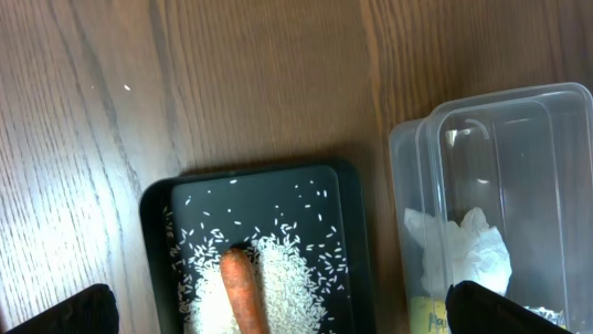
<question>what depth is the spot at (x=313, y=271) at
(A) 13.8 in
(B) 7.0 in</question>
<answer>(A) 13.8 in</answer>
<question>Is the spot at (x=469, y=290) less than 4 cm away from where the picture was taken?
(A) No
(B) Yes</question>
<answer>(A) No</answer>
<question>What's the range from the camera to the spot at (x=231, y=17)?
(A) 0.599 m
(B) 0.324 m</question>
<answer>(B) 0.324 m</answer>
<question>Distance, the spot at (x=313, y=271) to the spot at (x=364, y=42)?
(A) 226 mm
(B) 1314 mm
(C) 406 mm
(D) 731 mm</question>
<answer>(A) 226 mm</answer>
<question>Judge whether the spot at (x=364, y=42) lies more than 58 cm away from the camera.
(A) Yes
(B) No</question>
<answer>(B) No</answer>
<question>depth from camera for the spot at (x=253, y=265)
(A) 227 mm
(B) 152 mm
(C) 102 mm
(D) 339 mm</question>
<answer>(D) 339 mm</answer>
